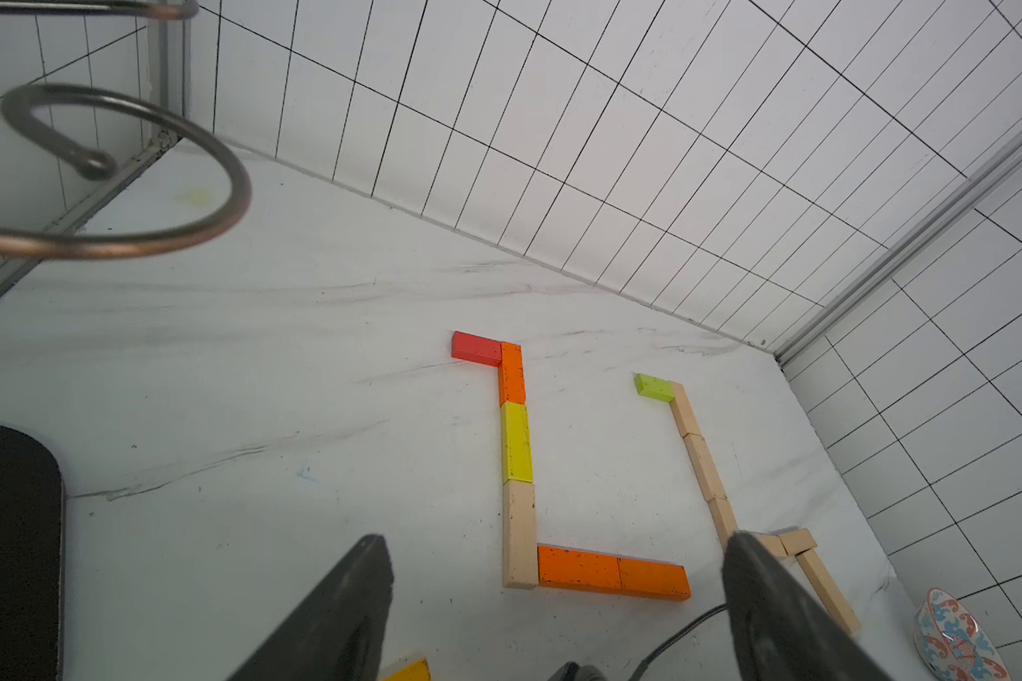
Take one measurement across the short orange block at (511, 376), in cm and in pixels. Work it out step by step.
Physical size ≈ 7.5 cm
Edge pixels: (510, 343), (513, 402)
Apparent size = √((513 − 510)² + (402 − 343)²) = 59 px
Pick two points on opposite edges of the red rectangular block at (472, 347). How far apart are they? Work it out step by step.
Physical size ≈ 6.3 cm
Edge pixels: (451, 343), (502, 354)
Apparent size = √((502 − 451)² + (354 − 343)²) = 52 px
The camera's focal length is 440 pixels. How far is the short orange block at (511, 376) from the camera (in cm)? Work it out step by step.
Distance = focal length × physical size ÷ apparent size = 440 × 7.5 ÷ 59 = 55.9 cm
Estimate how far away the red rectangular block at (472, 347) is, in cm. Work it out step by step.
Distance = focal length × physical size ÷ apparent size = 440 × 6.3 ÷ 52 = 53.3 cm
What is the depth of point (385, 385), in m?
0.462
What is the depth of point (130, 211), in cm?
44.6
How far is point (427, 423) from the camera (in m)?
0.457
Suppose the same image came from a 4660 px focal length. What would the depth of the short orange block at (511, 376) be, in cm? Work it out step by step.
Distance = focal length × physical size ÷ apparent size = 4660 × 7.5 ÷ 59 = 592.4 cm
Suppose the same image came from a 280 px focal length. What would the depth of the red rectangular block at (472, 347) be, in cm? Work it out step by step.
Distance = focal length × physical size ÷ apparent size = 280 × 6.3 ÷ 52 = 33.9 cm
